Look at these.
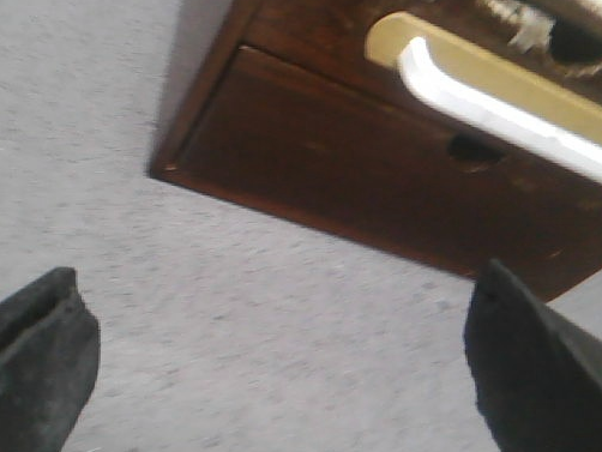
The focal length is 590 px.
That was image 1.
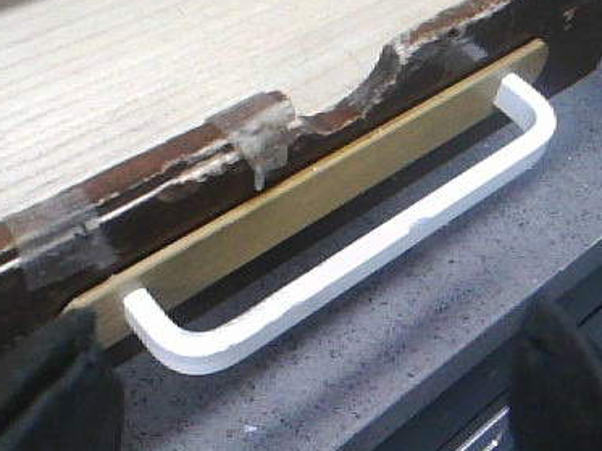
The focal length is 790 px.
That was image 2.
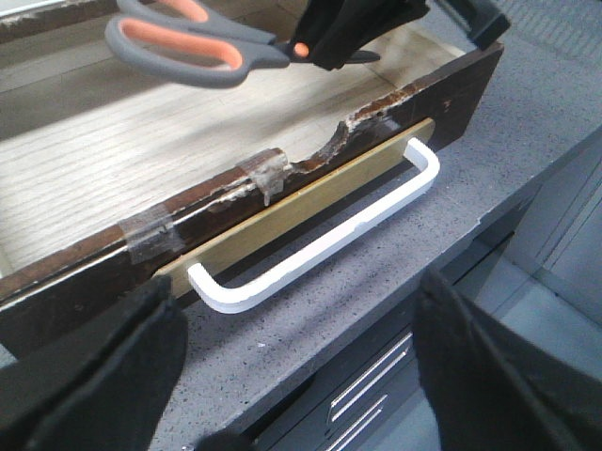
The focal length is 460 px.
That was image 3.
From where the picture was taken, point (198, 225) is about 21 cm away.
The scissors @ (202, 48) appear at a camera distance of 24 cm.
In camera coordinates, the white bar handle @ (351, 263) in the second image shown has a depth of 23 cm.
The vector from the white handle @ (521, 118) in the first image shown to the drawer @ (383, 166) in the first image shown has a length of 9 cm.
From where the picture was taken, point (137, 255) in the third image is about 19 cm away.
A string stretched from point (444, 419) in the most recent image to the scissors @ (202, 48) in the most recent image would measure 20 cm.
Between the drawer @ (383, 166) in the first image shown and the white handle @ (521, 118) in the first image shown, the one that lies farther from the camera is the drawer.
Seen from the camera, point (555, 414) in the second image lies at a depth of 10 cm.
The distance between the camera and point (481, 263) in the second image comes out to 42 cm.
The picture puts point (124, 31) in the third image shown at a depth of 21 cm.
